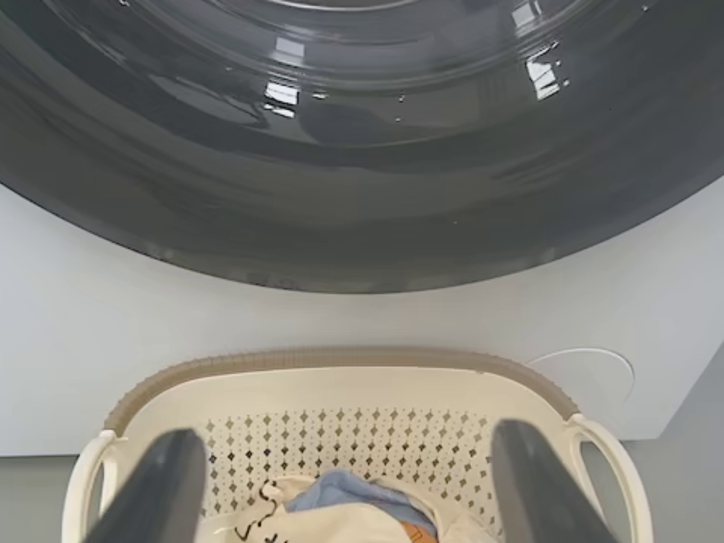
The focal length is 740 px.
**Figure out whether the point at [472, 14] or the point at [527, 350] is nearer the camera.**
the point at [472, 14]

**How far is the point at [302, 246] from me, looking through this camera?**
around 35.8 cm

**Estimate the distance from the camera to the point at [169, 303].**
around 42.3 cm

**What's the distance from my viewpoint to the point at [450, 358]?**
around 46.9 cm

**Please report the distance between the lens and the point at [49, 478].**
around 52.0 cm

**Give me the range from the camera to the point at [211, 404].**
around 45.2 cm

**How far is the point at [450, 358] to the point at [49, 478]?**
around 29.5 cm

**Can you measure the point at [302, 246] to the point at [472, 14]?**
around 13.5 cm

